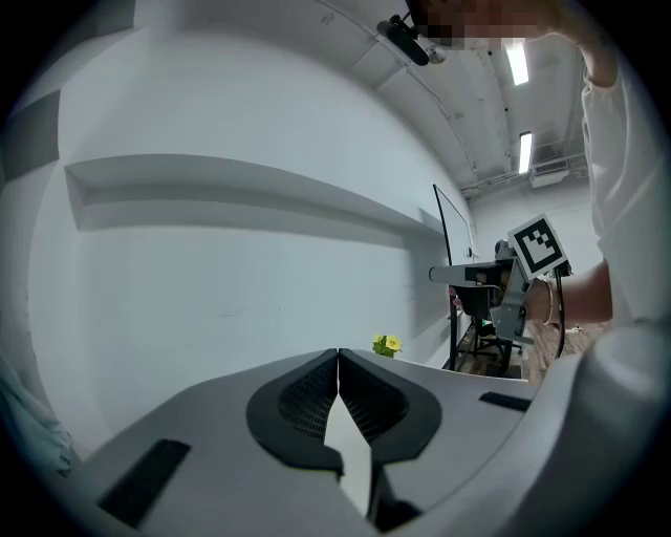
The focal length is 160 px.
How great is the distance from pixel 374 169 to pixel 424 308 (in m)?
1.091

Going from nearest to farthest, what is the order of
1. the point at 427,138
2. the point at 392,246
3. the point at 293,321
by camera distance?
the point at 293,321
the point at 392,246
the point at 427,138

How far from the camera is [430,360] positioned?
120.2cm

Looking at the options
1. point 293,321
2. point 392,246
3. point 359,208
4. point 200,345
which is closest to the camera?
point 200,345

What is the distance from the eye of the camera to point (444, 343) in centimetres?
143.4

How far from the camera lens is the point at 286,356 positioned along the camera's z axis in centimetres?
53.1

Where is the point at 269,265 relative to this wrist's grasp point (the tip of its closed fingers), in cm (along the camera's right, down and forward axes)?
(-24.2, -6.3, 43.4)

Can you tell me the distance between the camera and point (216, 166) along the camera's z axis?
355 mm

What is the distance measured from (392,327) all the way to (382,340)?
16.56 inches

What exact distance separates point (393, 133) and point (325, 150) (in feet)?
3.188

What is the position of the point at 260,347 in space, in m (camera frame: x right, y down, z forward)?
(-0.258, 0.274, 0.484)

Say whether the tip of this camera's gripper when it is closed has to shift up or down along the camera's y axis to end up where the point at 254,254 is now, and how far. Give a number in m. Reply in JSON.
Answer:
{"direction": "up", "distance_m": 0.104}

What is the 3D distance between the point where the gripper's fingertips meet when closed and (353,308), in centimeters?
65.4

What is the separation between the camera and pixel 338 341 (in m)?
0.669

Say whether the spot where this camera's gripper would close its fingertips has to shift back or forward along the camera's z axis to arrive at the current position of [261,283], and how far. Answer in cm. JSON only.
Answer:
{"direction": "forward", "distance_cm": 41.0}

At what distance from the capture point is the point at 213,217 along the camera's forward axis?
1.457 feet

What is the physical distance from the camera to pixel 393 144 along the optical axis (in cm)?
98.1

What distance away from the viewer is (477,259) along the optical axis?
9.813ft

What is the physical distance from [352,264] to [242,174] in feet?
1.946

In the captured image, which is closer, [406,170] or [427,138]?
[406,170]

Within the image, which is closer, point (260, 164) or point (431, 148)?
point (260, 164)

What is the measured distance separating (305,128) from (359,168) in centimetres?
29.5

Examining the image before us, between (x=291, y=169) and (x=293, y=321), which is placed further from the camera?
(x=293, y=321)

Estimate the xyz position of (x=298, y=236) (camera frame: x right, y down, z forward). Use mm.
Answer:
(-149, -130, 622)

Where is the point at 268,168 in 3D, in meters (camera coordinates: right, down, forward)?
(-0.205, -0.312, 0.422)

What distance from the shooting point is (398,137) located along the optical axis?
3.582 ft

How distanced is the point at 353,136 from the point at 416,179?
701 millimetres
